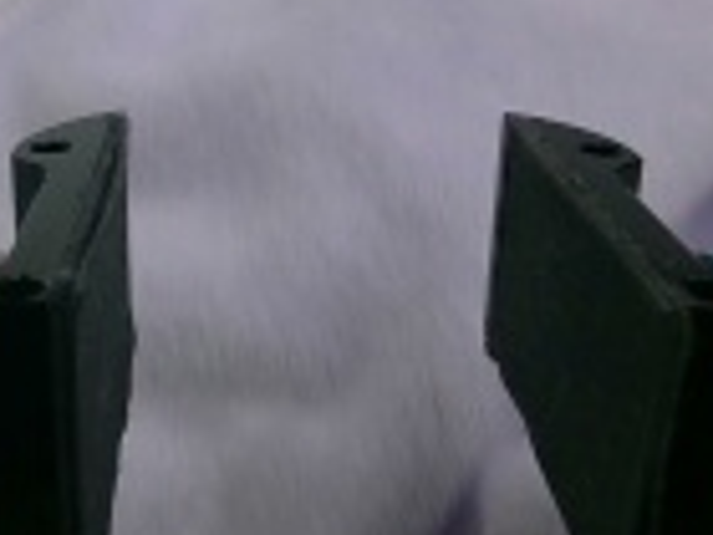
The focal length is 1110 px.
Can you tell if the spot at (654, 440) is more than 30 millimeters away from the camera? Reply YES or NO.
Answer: YES
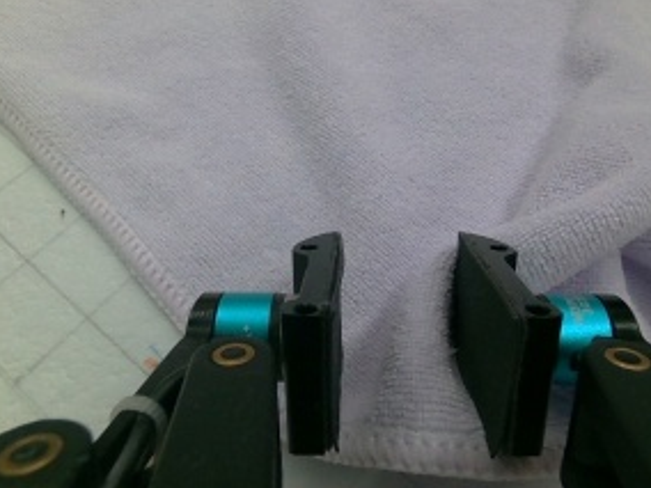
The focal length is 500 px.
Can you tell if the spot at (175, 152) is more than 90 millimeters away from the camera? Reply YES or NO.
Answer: YES
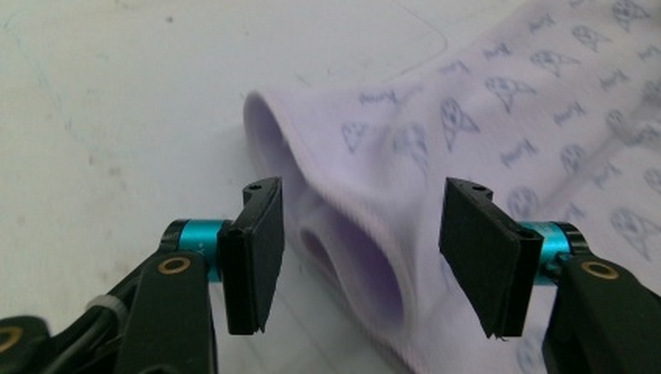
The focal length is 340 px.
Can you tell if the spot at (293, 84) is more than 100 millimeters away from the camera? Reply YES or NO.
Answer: YES
